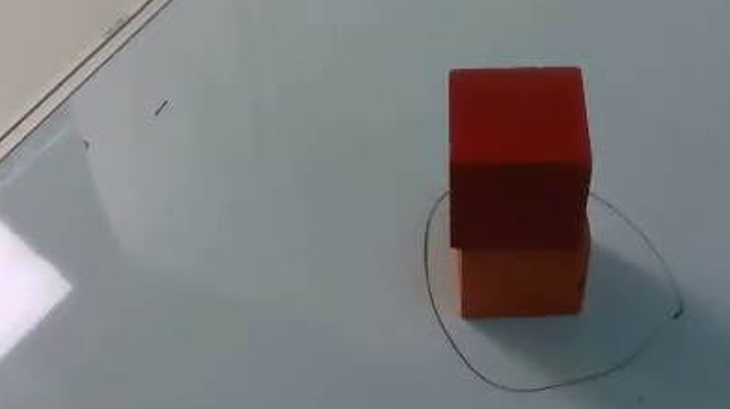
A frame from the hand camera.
gripper opening for the red cube at (518, 119) ... 5 cm
the whiteboard at (166, 316) range from camera ... 49 cm
camera range to the orange cube at (501, 283) ... 45 cm
